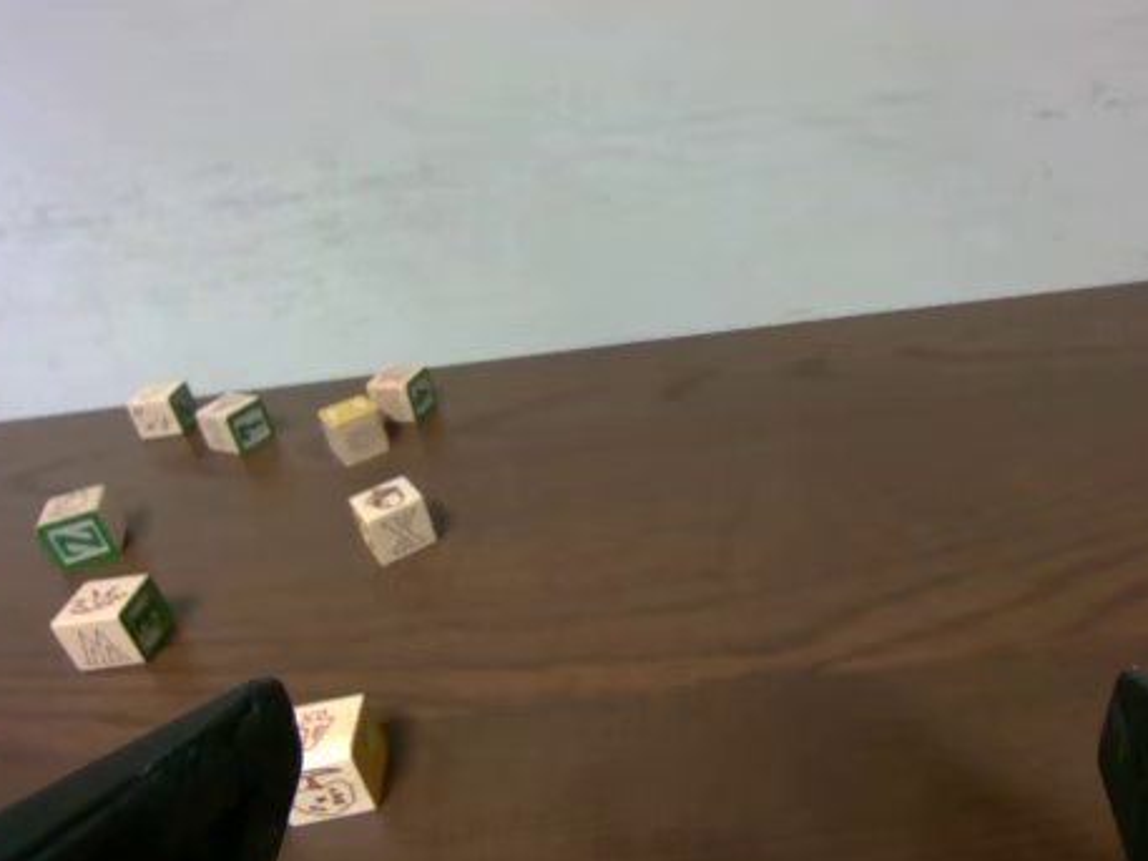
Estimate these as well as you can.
Q: Tell me if the whitish block at (393, 510) would slide into a 14 mm opening without touching the sides. (Y/N)
A: N.
Q: How far are the green-bordered cube at (79, 523) and the whitish block at (393, 510) from each other? Reply in plain English.
A: The Euclidean distance from the green-bordered cube at (79, 523) to the whitish block at (393, 510) measures 181 mm.
Q: please estimate depth for the whitish block at (393, 510)
Reply in plain English.
A: Looking through the camera, the whitish block at (393, 510) is about 405 mm away.
Q: Range to the green-bordered cube at (79, 523)? Reply in plain English.
A: The camera sees the green-bordered cube at (79, 523) at a depth of 432 mm.
